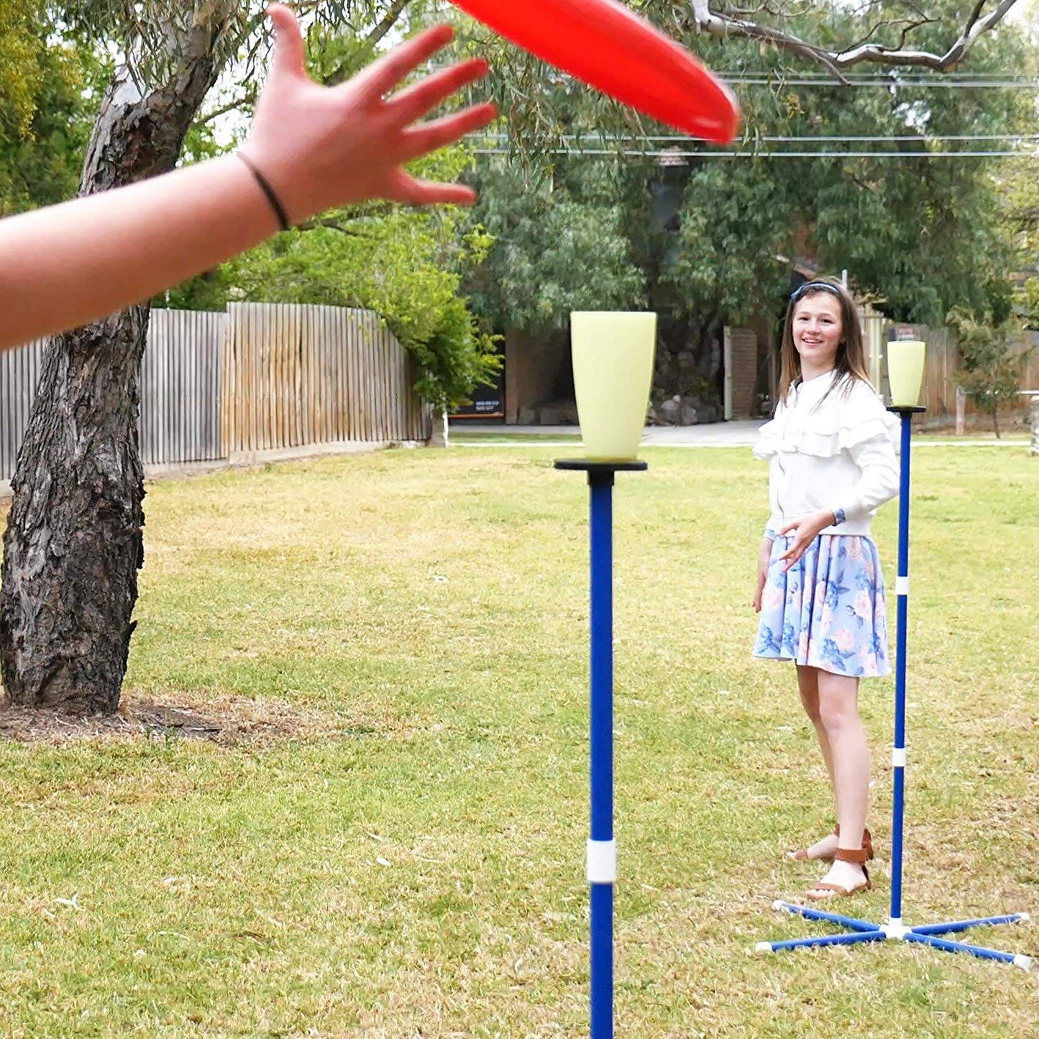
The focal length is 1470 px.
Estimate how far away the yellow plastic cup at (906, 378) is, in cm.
406.6
